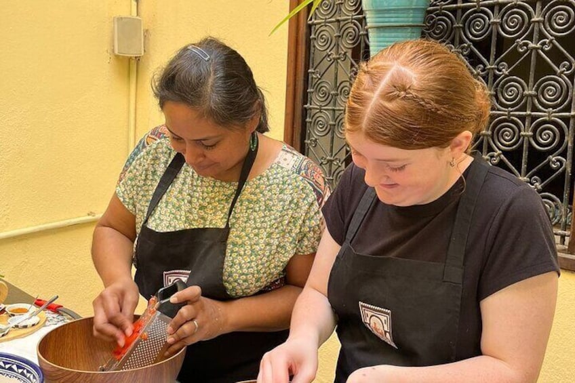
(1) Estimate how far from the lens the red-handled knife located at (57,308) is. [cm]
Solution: Depth: 159.6 cm.
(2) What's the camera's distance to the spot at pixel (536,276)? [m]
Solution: The spot at pixel (536,276) sits about 1.210 m away.
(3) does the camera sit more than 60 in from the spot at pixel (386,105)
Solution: No.
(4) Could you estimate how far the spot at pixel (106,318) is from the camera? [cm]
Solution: Around 140.1 cm.
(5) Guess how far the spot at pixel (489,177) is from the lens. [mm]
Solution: Roughly 1290 mm from the viewpoint.
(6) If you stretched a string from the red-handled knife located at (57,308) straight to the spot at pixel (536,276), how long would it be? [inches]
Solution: approx 32.3 in
